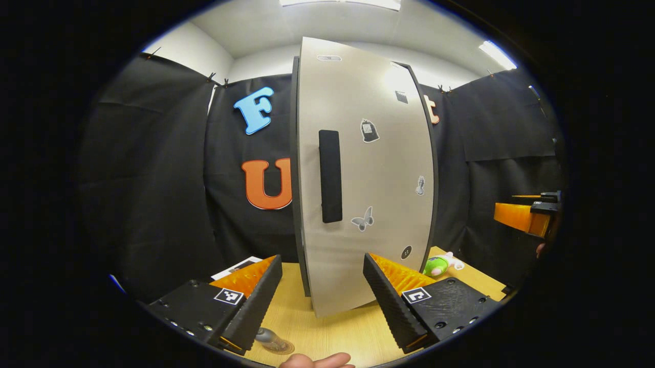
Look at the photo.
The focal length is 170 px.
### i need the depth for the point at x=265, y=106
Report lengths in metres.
0.826

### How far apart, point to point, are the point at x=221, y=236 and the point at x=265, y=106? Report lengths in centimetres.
91.5

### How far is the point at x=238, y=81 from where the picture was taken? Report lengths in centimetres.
79.2

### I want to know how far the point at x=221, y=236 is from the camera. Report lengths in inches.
30.8

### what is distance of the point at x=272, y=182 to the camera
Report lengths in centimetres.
80.4

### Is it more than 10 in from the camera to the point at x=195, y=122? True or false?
true

